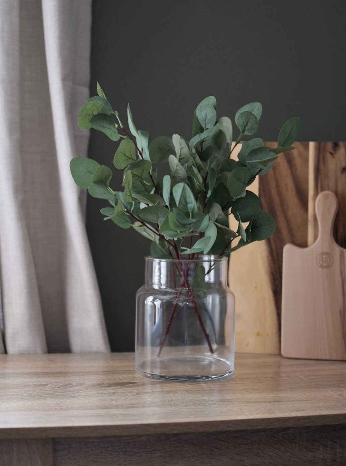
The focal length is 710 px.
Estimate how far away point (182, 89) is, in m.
1.498
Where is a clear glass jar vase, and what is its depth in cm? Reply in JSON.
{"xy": [185, 320], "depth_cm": 117.7}
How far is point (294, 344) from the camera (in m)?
1.324
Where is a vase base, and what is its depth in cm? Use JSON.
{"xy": [185, 368], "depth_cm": 118.1}
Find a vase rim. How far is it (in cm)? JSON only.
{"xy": [186, 260], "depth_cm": 118.0}
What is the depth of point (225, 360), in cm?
120.6
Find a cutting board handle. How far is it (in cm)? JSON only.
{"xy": [326, 214], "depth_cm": 133.1}
